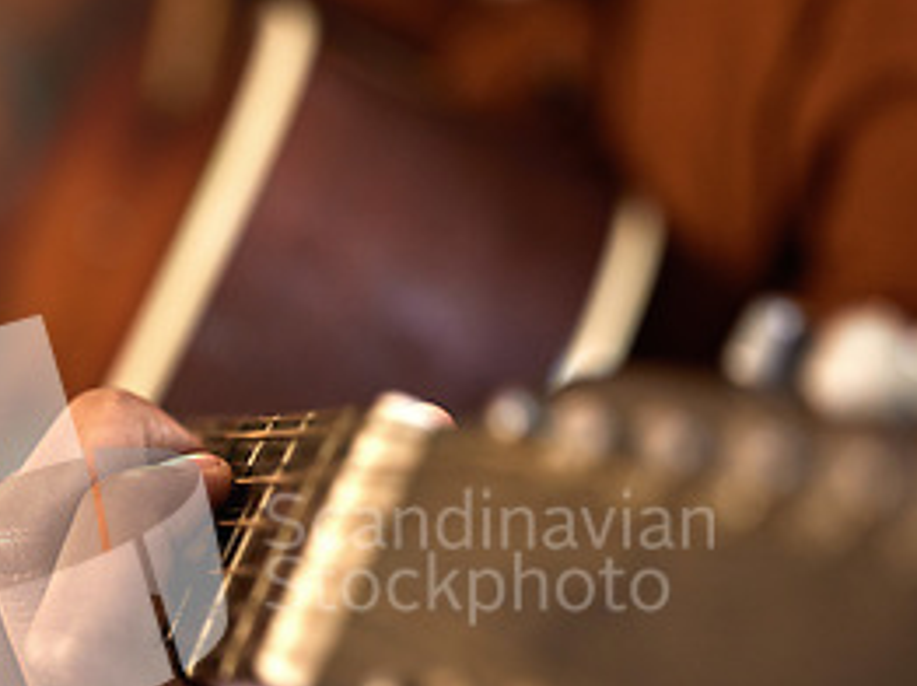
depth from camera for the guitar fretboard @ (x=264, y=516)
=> 32.2 centimeters.
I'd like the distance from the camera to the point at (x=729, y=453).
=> 27.0 centimeters.
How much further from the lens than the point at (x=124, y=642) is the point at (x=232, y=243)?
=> 15.9 centimeters.
